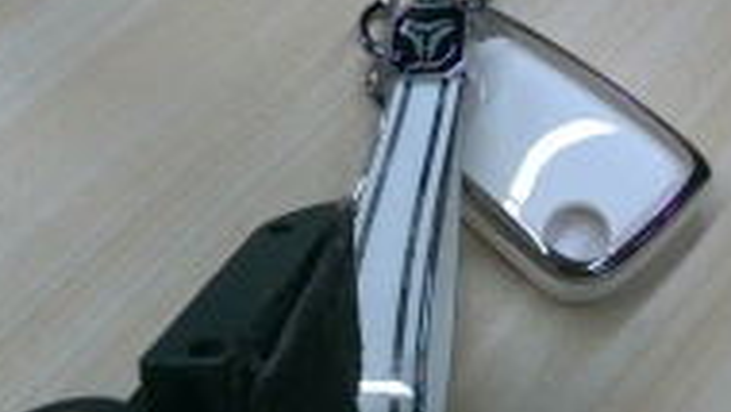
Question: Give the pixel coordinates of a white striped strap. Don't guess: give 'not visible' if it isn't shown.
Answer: (413,256)

